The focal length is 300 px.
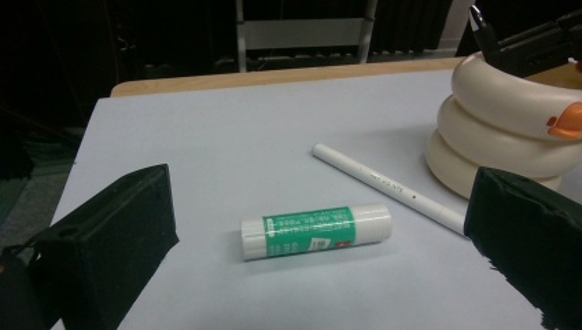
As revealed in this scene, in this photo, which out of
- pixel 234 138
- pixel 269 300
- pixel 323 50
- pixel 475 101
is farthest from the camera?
pixel 323 50

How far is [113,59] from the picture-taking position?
117.6 centimetres

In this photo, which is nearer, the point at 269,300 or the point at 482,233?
the point at 482,233

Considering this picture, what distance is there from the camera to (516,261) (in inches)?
2.85

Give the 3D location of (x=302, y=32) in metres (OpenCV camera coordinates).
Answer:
(0.066, -0.774, 1.727)

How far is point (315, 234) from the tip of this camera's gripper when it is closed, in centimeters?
7.8

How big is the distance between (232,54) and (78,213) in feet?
7.008

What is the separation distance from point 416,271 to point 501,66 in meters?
0.155

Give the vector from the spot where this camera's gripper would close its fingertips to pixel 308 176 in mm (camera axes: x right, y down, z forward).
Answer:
(5, 2, 144)

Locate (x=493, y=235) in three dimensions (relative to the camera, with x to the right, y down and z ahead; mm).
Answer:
(54, 19, 79)

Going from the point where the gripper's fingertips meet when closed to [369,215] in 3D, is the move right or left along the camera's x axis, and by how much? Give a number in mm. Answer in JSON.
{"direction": "right", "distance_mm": 41}

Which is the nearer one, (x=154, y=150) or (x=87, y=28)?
(x=154, y=150)

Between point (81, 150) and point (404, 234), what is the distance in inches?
11.33

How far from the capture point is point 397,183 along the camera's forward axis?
23.7 cm

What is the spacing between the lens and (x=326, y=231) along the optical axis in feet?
0.606

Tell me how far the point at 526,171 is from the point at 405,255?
0.103 meters

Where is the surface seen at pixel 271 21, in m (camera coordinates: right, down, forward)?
(-0.111, -0.794, 1.636)

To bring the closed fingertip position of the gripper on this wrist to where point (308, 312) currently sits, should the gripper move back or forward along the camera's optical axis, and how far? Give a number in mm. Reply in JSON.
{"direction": "forward", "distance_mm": 52}

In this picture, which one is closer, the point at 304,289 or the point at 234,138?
the point at 304,289

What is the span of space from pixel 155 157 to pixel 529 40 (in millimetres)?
301

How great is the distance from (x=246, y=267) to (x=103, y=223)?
137 mm

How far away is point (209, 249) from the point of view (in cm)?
19.5

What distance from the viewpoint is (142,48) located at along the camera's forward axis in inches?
69.65

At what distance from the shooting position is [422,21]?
2.412 m

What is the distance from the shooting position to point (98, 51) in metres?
1.133

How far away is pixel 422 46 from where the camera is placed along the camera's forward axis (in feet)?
8.414

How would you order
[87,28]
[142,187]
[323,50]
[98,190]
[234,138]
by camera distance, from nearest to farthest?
[142,187], [98,190], [234,138], [87,28], [323,50]
